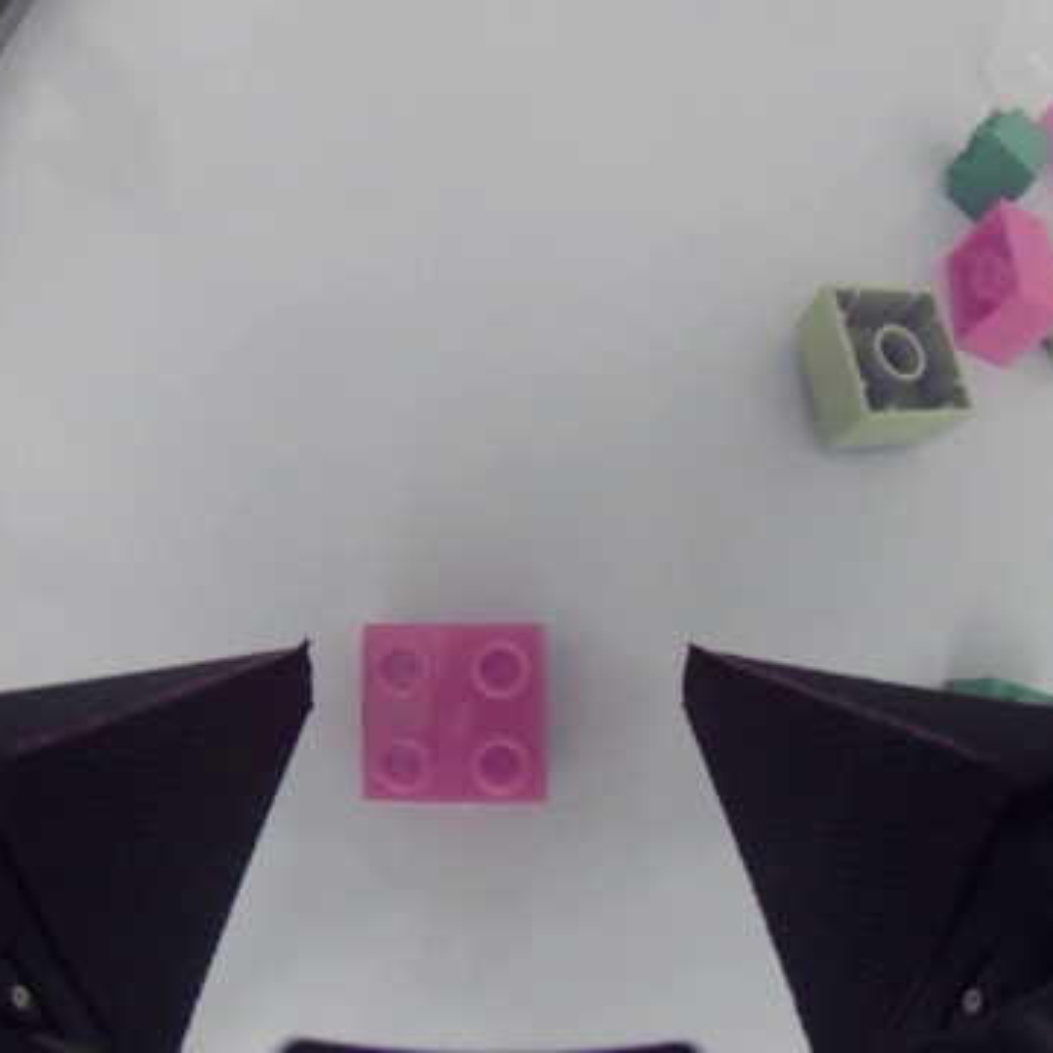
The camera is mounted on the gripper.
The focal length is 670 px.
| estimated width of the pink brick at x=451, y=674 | 3 cm |
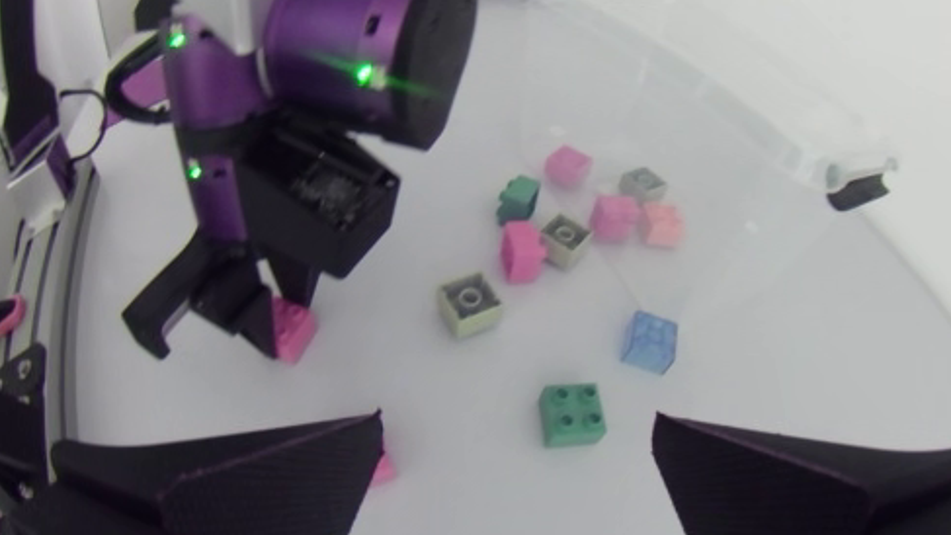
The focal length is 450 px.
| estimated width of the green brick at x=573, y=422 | 3 cm |
